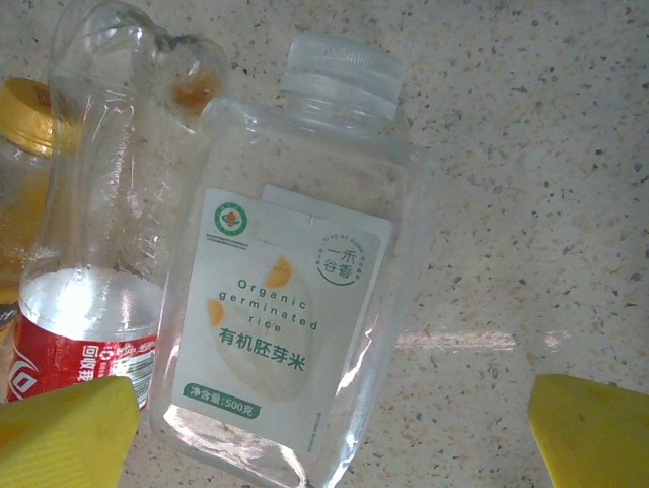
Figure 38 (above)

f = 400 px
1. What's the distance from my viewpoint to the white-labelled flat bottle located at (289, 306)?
around 0.134 m
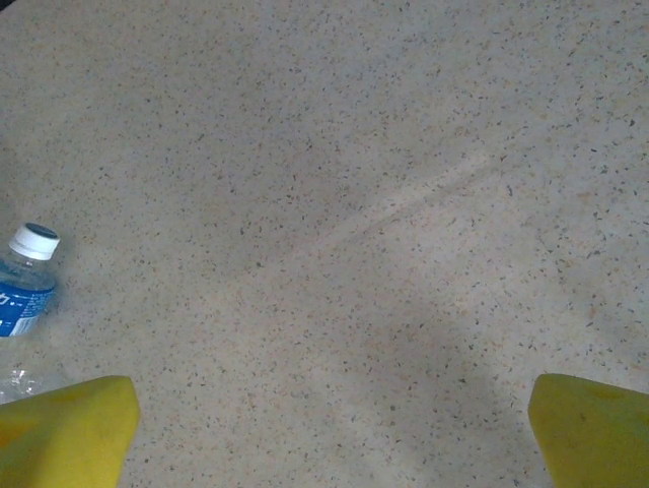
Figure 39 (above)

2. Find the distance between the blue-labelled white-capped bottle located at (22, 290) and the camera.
around 0.321 m
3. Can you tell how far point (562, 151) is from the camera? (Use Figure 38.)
around 0.151 m
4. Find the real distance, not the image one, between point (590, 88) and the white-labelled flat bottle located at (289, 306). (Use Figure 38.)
around 0.135 m
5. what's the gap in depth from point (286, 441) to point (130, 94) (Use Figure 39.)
around 0.091 m
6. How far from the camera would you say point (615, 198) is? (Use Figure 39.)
around 0.253 m
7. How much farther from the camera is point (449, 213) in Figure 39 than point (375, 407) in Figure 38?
0.087 m
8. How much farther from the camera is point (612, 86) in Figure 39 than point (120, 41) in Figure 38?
0.134 m
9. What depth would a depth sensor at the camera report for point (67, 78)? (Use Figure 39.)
around 0.405 m
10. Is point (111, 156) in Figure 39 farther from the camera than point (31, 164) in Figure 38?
yes
